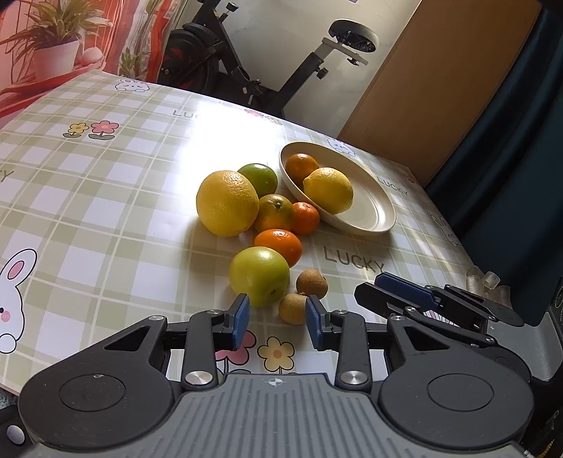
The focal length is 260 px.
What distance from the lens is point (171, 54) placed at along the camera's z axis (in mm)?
973

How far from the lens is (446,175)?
0.640m

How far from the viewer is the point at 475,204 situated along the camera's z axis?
54.5 cm

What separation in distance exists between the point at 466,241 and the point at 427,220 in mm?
172

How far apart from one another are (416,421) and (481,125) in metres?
0.804

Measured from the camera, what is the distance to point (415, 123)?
61.8cm

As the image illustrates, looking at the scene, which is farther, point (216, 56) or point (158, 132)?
point (216, 56)

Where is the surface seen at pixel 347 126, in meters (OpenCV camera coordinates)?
(0.207, -0.324, 0.702)

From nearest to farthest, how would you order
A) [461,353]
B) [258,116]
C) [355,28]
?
[461,353] → [258,116] → [355,28]

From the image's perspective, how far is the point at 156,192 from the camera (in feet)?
0.801

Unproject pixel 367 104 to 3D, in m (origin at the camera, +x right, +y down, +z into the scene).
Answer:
(0.254, -0.373, 0.637)

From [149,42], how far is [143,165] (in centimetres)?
94.3

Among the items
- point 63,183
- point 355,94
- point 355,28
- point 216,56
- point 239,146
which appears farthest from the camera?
point 355,94

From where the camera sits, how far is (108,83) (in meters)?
0.367

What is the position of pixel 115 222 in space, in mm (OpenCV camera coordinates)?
(-141, -14, 201)

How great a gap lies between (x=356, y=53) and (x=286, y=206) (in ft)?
3.237

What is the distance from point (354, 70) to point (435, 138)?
2.643 ft

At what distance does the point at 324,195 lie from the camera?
0.969ft

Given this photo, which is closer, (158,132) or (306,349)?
(306,349)

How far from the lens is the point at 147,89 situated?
0.396m

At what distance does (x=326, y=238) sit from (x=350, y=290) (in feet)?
0.229

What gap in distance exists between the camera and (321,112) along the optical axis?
136.4 cm

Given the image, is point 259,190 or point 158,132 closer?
point 259,190
